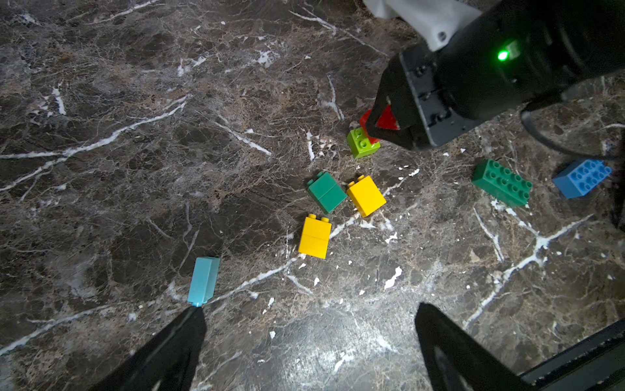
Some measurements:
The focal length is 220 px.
Q1. Distance of the dark green brick at 326,192 from the gripper fingertips (mm)? Digits only.
A1. 179

Q2. Distance of the pale blue brick at 202,281 from the gripper fingertips (mm)? Digits only.
A2. 160

